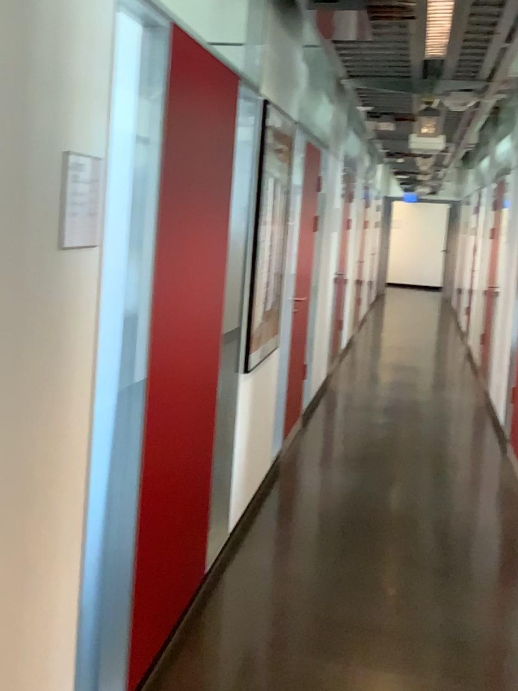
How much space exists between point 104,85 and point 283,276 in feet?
9.13

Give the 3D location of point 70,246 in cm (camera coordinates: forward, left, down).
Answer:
(197, 42, -22)

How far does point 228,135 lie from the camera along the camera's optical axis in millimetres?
3410

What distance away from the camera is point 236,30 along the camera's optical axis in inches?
153

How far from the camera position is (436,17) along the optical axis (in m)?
3.09

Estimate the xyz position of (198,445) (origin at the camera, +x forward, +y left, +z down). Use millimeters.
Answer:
(3471, 231, 379)

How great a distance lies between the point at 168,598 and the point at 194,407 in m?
0.67

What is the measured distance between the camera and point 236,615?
12.0 feet

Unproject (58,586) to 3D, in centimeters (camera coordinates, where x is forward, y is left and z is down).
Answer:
(211, 46, 55)

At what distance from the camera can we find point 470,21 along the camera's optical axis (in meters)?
3.20

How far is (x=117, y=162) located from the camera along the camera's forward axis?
2.38m

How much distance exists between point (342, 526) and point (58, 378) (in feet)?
9.78

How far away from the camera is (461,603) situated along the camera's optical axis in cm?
395

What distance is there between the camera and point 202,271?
130 inches

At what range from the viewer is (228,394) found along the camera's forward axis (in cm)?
388
